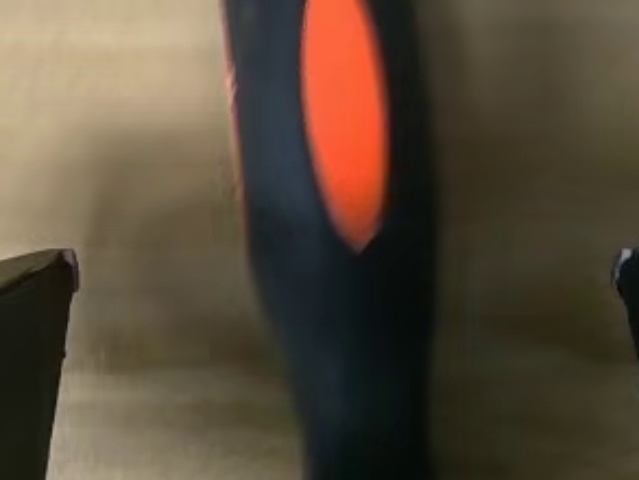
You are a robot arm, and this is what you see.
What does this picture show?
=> A blurry close-up of a dark object that looks like a tool handle, with an orange inset, between two gripper jaws over a tan surface.
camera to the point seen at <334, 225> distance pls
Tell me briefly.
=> I'd say 0.098 meters.
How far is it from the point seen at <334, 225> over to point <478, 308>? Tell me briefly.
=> Just about 0.027 meters.
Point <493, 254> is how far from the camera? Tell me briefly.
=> The depth is 0.115 meters.
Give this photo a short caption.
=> Dark handle with orange inset between gripper jaws
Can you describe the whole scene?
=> A dark, handle-like object with a pointed orange inset runs from the top of the view to the bottom, over a tan, streaky surface that looks like wood. The dark tips of a gripper show at the left and right edges. The picture is blurry, and the ends of the object are out of view.
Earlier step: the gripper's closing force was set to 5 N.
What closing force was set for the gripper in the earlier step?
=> The closing force was set to 5 N.
